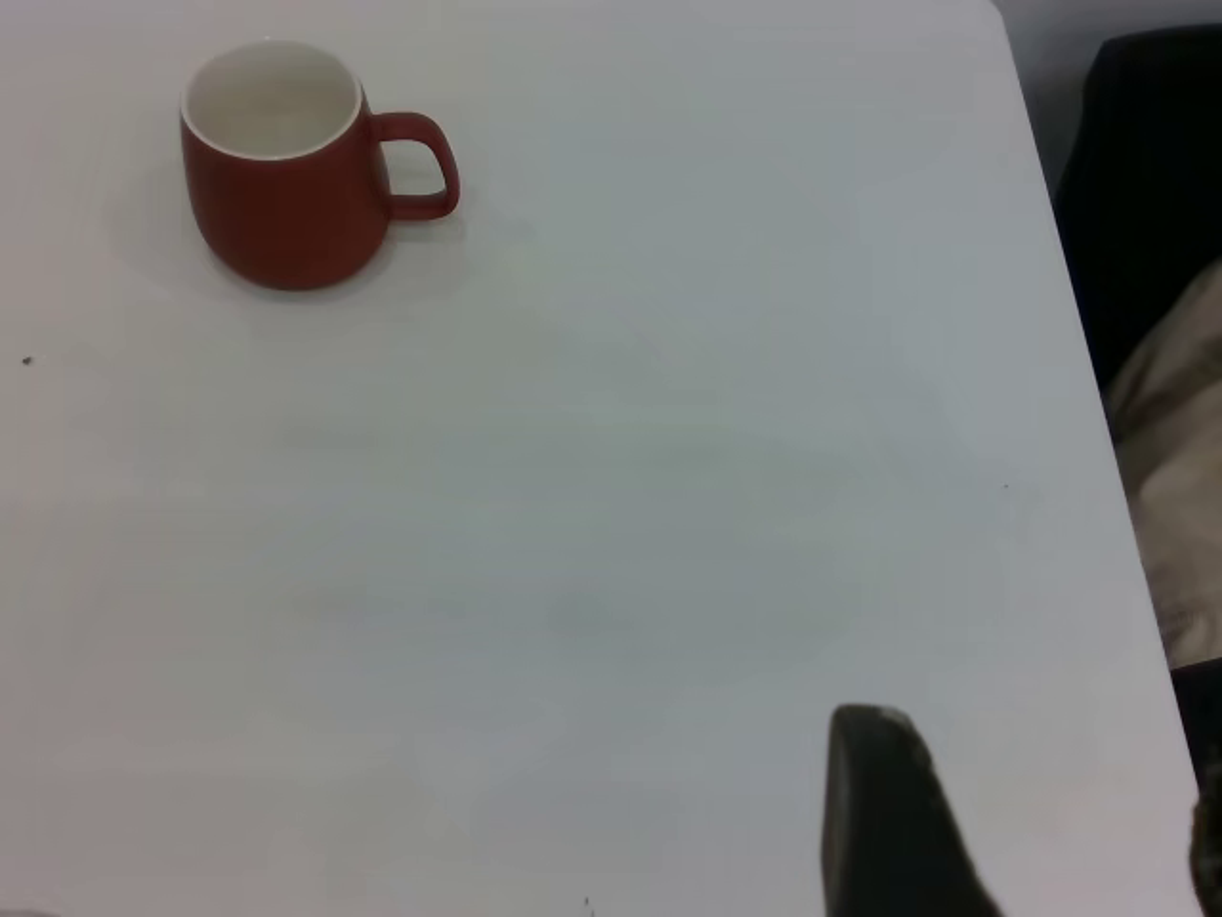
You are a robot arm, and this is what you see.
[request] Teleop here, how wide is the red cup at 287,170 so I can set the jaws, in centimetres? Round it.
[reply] 10 centimetres.
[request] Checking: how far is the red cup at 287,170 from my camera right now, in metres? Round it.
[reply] 0.49 metres.
